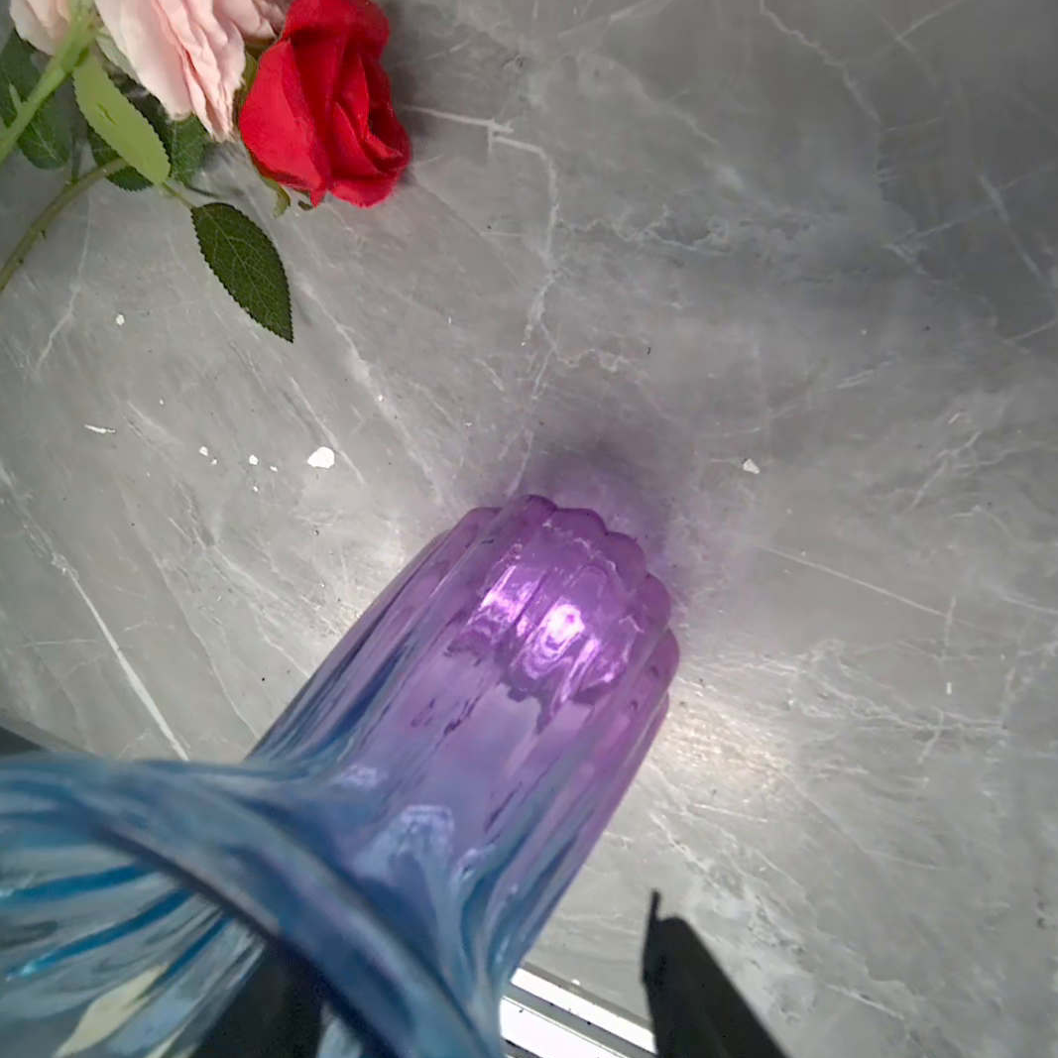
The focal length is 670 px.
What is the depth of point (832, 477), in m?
0.233
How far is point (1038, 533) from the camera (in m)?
0.218
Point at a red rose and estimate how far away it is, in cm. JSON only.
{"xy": [320, 128], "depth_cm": 22.4}
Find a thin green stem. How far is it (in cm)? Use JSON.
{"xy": [69, 54], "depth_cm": 24.5}
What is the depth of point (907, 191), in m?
0.211
